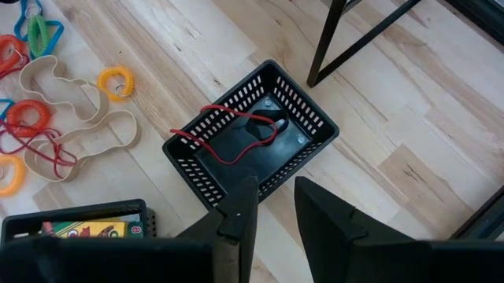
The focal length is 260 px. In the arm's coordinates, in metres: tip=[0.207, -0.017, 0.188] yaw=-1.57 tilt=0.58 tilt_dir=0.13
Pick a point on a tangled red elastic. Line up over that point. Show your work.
Tangled red elastic: pixel (266, 141)
Going straight down, the gripper lands at: (275, 194)
Error right in the picture ≈ -0.010 m
Error up in the picture ≈ 0.063 m
Picture right, in the arm's axes = (cos(yaw), sin(yaw)) = (cos(-1.57), sin(-1.57)) = (0.001, -1.000)
Picture up, in the arm's axes = (-sin(yaw), cos(yaw)) = (1.000, 0.001)
Move = error right × picture right + error up × picture up = -0.010 × (0.001, -1.000) + 0.063 × (1.000, 0.001) = (0.063, 0.010) m
Target = tip + move = (0.207, -0.017) + (0.063, 0.010) = (0.270, -0.007) m
Distance to move = √(0.063² + 0.010²) = 0.064 m
Already lined up (within 0.02 m)? 0.064 ≥ 0.02, so no
